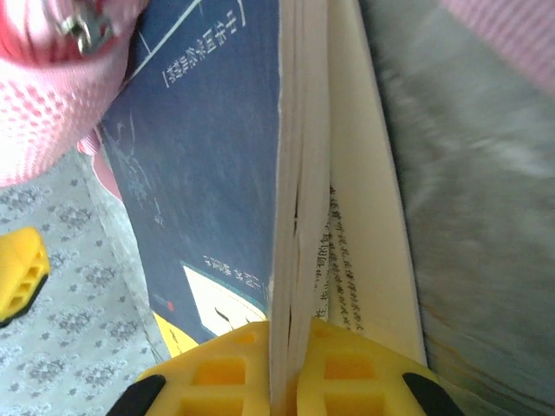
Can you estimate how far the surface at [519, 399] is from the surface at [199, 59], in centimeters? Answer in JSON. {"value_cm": 11.0}
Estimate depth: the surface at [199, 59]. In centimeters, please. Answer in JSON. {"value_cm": 9.8}
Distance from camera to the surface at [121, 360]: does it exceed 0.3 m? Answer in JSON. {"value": true}
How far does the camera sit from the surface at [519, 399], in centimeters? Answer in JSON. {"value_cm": 6.2}
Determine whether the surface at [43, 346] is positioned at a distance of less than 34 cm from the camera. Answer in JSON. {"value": false}
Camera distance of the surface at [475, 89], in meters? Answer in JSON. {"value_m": 0.050}
